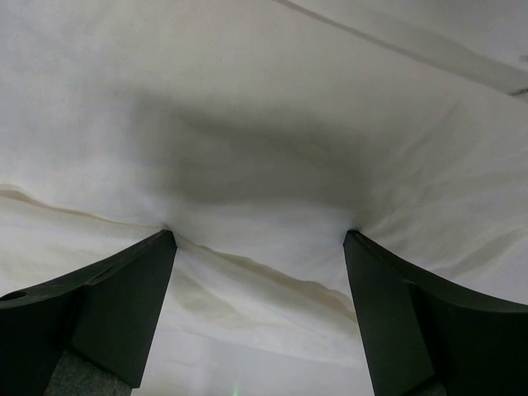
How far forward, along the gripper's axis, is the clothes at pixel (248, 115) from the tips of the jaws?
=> 1.1 centimetres.
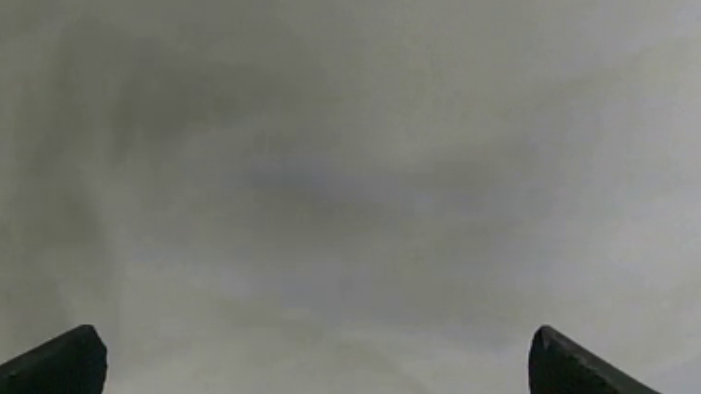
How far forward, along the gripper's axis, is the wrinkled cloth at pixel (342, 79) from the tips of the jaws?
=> 3.9 centimetres.
